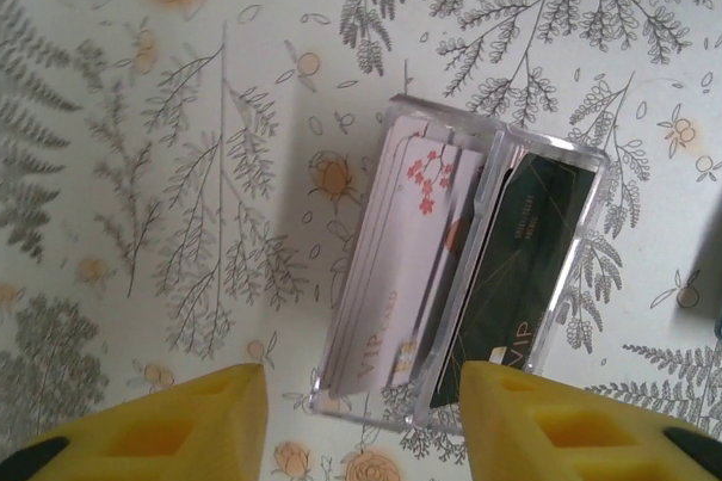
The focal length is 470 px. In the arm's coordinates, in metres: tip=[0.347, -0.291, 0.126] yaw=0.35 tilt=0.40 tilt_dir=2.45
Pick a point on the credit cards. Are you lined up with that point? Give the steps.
Credit cards: pixel (405, 272)
Going straight down, the gripper lands at: (398, 302)
Gap right in the image: about 0.002 m
Gap up in the image: about 0.009 m
Image right, in the arm's axes = (cos(yaw), sin(yaw)) = (cos(0.35), sin(0.35)) = (0.939, 0.343)
Image up, in the arm's axes = (-sin(yaw), cos(yaw)) = (-0.343, 0.939)
Move = gap right * image right + gap up * image up = 0.002 * (0.939, 0.343) + 0.009 * (-0.343, 0.939) = (-0.001, 0.009) m
New position = tip + move = (0.347, -0.291) + (-0.001, 0.009) = (0.346, -0.282) m
Length of the move = sqrt((-0.001)^2 + 0.009^2) = 0.009 m
Lined up (within 0.02 m)? 0.009 < 0.02, so yes
